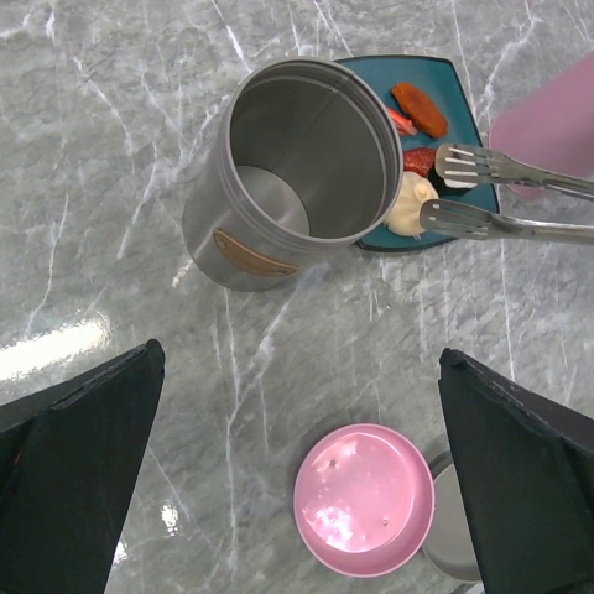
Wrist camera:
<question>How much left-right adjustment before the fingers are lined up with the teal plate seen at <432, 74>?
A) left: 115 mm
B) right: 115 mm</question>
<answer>B</answer>
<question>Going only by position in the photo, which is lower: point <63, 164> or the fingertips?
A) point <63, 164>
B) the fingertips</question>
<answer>B</answer>
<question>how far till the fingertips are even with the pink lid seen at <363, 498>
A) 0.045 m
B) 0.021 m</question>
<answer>A</answer>
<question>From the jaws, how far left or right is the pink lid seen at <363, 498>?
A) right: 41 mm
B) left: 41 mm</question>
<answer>A</answer>
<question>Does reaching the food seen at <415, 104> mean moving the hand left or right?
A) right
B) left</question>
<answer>A</answer>
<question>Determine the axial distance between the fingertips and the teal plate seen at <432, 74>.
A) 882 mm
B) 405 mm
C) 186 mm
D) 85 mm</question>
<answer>B</answer>
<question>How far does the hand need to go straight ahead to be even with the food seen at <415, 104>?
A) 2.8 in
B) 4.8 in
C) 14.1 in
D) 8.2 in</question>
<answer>C</answer>
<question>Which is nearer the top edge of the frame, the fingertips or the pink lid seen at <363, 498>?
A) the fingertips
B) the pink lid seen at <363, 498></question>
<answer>A</answer>
